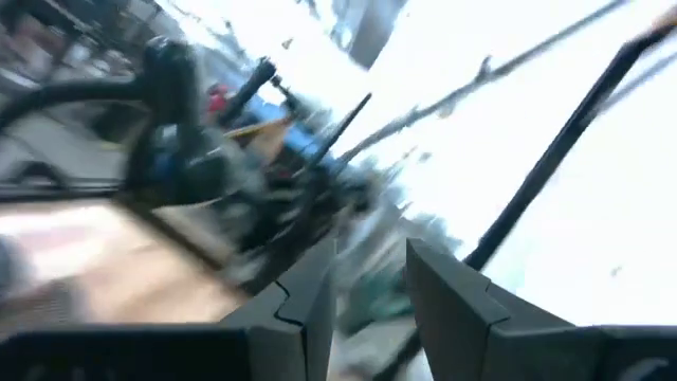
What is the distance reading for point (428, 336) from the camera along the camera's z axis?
0.279ft

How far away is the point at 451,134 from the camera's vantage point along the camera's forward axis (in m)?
2.434

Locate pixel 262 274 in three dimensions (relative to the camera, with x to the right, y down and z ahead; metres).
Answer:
(-0.178, 0.183, 0.769)

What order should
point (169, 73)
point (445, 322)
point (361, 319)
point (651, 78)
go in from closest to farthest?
point (445, 322)
point (169, 73)
point (361, 319)
point (651, 78)

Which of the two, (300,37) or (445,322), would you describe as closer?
(445,322)

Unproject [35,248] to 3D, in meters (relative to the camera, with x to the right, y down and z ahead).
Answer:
(-0.375, 0.067, 0.414)

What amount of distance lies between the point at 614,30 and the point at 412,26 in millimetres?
1676

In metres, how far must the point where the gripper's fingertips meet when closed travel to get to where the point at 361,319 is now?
0.657

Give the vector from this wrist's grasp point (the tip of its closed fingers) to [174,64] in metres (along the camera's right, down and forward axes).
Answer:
(-0.177, -0.148, 0.229)

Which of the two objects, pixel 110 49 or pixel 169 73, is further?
pixel 110 49

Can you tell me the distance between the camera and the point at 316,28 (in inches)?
129.21

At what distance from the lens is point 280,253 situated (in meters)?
0.779

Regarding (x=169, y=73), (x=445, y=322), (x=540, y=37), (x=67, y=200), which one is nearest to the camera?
(x=445, y=322)

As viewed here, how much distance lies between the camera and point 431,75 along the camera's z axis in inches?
110.22

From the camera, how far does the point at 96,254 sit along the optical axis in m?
0.476

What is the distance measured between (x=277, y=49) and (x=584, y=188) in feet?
9.726

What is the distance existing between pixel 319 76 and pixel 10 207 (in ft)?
9.983

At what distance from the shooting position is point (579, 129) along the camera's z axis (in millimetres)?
909

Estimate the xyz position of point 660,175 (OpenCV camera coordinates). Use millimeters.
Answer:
(978, -55, 1039)

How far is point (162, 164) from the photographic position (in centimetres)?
36.8

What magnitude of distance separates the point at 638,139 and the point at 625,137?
38 millimetres

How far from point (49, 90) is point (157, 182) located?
123 mm

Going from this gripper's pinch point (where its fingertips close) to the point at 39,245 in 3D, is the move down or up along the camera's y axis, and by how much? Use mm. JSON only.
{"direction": "down", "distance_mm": 46}

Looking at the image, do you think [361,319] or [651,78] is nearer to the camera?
[361,319]

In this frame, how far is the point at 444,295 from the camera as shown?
0.247ft

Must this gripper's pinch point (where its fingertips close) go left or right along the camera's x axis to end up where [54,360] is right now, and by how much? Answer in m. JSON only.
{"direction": "left", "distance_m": 0.040}

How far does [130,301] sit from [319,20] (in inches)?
132.49
